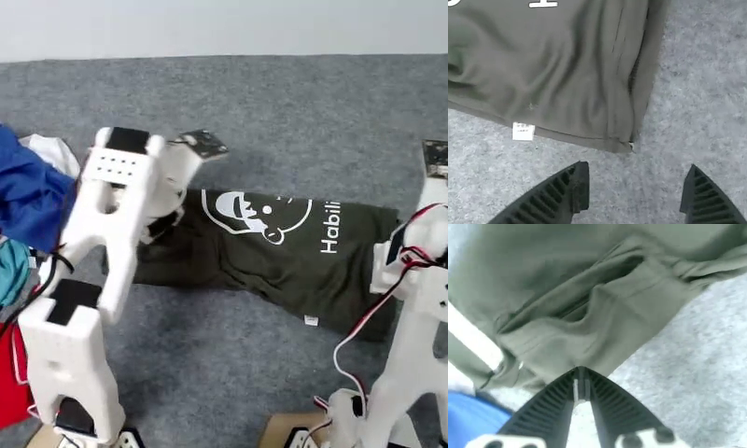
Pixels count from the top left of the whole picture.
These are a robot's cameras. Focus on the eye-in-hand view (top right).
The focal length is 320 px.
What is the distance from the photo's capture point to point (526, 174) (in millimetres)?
253

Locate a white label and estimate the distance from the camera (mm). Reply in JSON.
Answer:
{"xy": [522, 131], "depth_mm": 246}

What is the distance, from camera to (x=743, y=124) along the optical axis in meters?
0.24

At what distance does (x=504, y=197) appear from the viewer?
0.843 feet

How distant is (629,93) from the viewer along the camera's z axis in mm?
238

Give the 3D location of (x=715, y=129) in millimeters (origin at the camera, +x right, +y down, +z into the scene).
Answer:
(90, 13, 240)

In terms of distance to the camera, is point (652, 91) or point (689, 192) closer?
point (689, 192)

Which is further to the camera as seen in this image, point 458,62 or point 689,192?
point 458,62

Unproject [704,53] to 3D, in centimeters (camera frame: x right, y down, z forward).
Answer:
(7.8, -4.3, 23.1)

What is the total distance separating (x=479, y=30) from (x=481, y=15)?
0.036 feet

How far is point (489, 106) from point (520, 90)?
26 millimetres

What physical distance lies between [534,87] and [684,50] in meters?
0.11

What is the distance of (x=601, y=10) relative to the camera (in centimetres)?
22.8

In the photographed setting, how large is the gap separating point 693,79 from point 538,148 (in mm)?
130

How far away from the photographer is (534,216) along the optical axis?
0.10 meters

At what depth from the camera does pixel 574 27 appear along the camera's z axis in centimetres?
23.1

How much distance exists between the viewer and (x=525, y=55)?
23.5 cm
